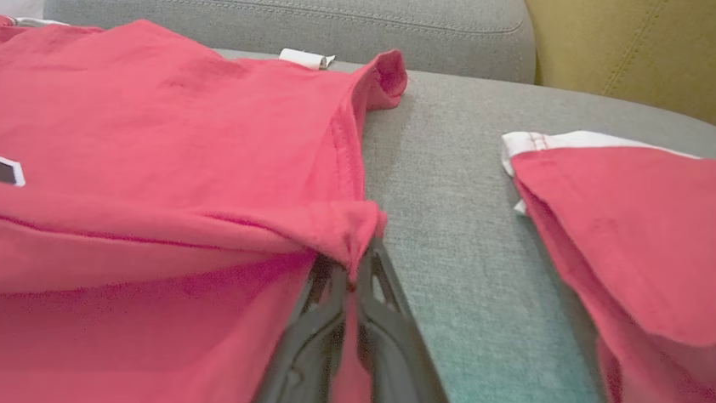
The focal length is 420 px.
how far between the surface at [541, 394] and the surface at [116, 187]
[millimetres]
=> Roughly 157 millimetres.
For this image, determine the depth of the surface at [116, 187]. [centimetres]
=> Roughly 15.0 centimetres.
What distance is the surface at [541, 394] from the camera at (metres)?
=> Roughly 0.122 metres.
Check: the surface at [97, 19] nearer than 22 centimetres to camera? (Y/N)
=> N.
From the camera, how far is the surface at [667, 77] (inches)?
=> Roughly 14.4 inches.
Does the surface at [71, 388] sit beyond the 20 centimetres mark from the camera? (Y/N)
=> N.
